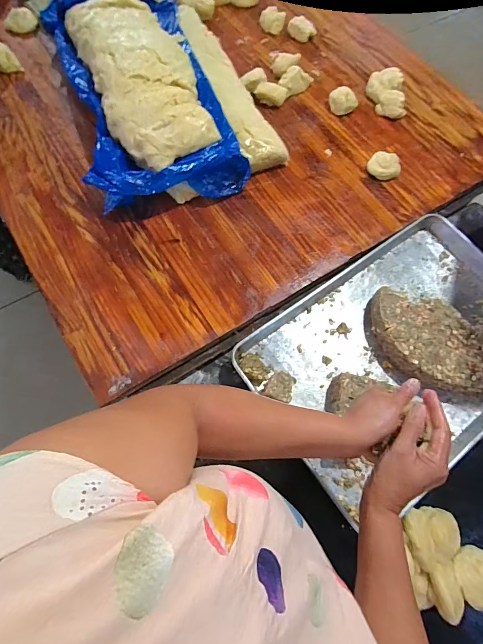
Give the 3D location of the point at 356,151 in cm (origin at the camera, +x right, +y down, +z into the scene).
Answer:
(29.0, -43.1, 87.1)

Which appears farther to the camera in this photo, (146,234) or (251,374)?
(146,234)

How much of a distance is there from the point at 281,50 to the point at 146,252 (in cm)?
76.9

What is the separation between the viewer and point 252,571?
0.21 metres

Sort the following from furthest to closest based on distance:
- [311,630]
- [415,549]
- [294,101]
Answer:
[294,101] > [415,549] > [311,630]

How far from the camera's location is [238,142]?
0.78m

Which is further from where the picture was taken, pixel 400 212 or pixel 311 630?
pixel 400 212

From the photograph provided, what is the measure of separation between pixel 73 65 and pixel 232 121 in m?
0.41

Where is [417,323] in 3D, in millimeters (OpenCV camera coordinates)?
(351, 4, 687)

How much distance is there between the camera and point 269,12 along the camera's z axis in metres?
1.02

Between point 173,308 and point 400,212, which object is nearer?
point 173,308

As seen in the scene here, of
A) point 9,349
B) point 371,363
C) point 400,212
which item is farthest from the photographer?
point 9,349

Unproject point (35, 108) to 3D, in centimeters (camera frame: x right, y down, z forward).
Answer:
(-52.9, -54.8, 88.6)

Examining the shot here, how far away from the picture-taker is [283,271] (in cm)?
74.3

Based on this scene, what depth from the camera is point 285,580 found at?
9.55 inches

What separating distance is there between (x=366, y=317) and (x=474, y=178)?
46.7 centimetres

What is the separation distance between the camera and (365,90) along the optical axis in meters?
0.95

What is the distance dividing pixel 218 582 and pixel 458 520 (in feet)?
2.07

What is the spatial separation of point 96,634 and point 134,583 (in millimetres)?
20

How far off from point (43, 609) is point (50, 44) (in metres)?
1.31

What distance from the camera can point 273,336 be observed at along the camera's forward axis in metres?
0.73

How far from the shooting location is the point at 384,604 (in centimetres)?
33.9

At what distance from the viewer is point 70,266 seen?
72.7 centimetres
